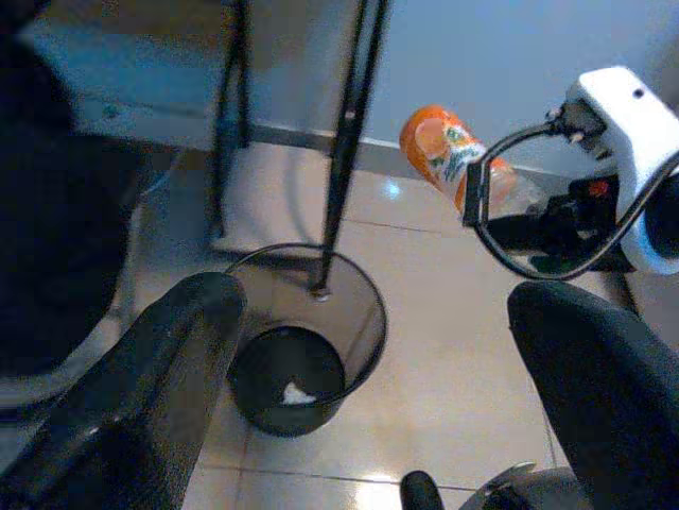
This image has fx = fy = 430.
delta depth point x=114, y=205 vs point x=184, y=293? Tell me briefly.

Roughly 13.7 inches farther from the camera.

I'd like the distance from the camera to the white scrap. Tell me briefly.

30.3 inches or so.

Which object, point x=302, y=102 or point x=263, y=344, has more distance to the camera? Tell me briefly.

Point x=302, y=102 sits farther back.

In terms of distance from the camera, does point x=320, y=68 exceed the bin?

yes

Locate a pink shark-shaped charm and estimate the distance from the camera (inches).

I don't see any pink shark-shaped charm in this image.

